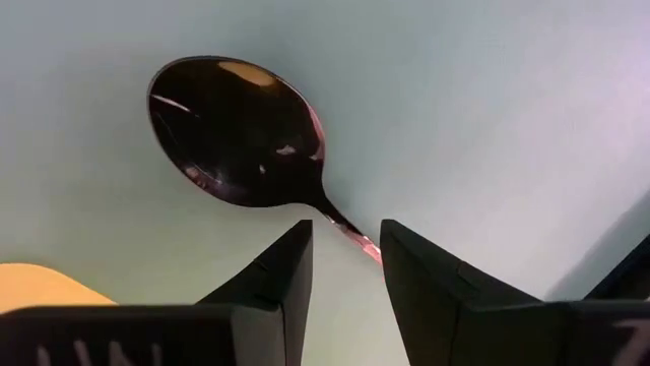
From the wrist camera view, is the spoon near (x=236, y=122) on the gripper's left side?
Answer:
yes
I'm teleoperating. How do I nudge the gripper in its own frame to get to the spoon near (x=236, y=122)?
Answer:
left: 38 mm, up: 37 mm, forward: 8 mm
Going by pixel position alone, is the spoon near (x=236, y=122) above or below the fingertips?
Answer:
above
